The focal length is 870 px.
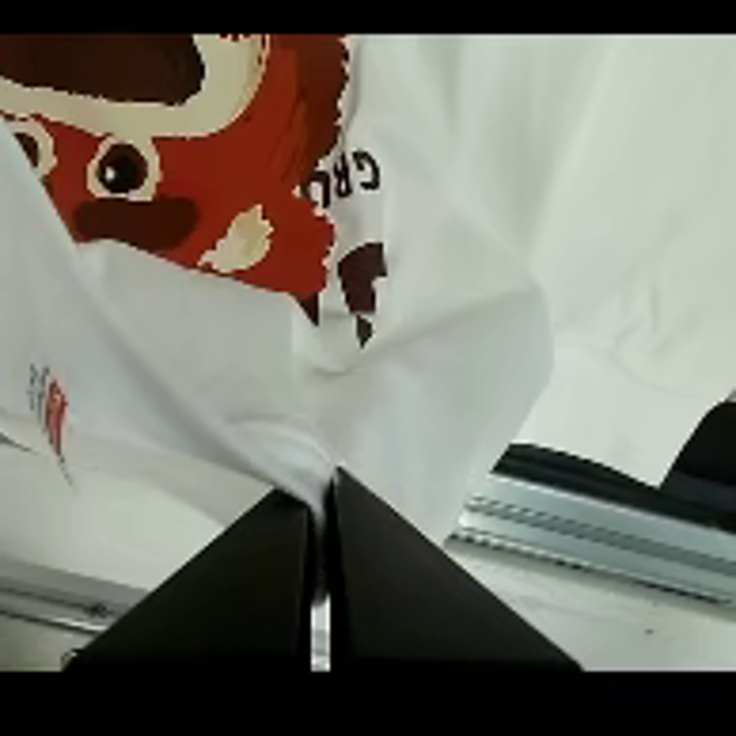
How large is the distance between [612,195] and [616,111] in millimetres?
34

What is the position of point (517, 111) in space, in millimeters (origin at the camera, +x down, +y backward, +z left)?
(-103, -357, -60)

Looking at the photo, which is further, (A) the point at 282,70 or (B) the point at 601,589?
(B) the point at 601,589

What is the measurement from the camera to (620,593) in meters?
0.446

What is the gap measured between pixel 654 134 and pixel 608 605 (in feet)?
0.756

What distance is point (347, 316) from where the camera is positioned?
1.119ft

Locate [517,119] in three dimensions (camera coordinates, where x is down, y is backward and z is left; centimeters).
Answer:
(-10.0, -35.8, -6.0)

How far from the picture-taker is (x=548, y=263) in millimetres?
381

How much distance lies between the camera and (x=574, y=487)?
43.1 centimetres

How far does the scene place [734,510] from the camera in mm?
440

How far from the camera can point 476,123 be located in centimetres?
35.4

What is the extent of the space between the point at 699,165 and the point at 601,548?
18.8cm

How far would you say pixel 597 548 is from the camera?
0.440 metres

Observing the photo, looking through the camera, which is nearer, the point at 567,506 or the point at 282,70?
the point at 282,70

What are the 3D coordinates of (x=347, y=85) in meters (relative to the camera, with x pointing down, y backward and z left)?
(-0.104, -0.323, 0.008)

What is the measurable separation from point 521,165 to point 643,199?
56 millimetres

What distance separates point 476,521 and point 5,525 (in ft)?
0.758

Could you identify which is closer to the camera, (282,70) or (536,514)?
(282,70)

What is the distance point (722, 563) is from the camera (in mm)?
448

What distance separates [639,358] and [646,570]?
0.117m

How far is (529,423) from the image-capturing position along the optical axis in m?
0.406
